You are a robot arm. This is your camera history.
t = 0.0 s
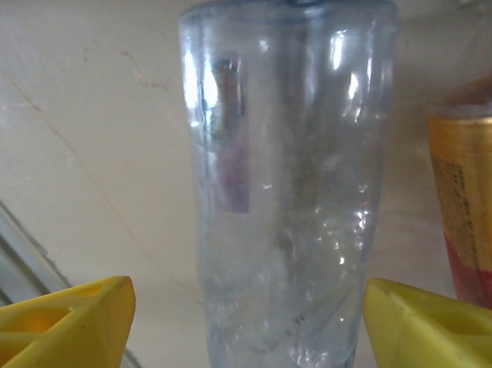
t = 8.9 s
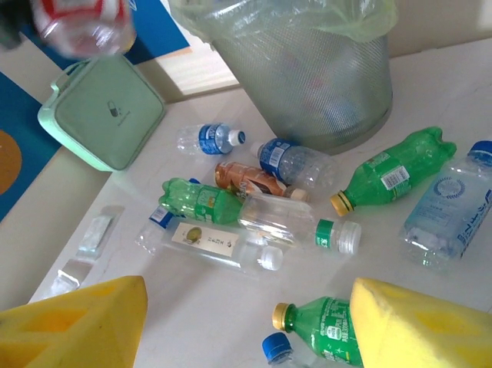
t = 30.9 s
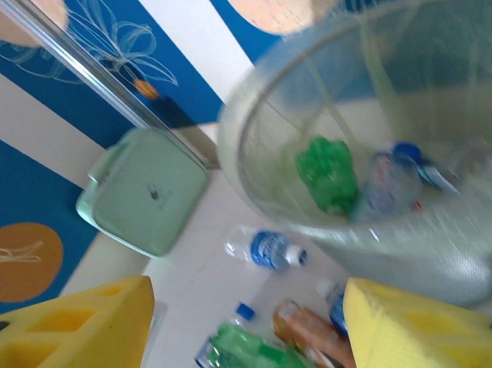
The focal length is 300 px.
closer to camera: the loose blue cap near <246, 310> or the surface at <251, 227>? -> the loose blue cap near <246, 310>
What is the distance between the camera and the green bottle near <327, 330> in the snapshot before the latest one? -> 29.6cm
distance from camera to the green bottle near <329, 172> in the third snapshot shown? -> 32.9cm
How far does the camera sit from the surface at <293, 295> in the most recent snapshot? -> 49.5cm
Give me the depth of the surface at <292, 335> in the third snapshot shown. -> 40.2cm
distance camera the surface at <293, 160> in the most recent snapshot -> 39.4cm
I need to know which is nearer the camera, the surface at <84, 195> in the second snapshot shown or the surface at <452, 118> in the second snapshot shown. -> the surface at <452, 118> in the second snapshot shown
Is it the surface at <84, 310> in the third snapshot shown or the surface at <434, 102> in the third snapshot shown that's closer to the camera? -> the surface at <84, 310> in the third snapshot shown
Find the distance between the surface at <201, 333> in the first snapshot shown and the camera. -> 15.9cm
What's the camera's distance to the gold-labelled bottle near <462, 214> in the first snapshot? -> 8.3cm
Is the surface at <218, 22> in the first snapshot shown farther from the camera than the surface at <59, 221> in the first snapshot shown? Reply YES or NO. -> NO
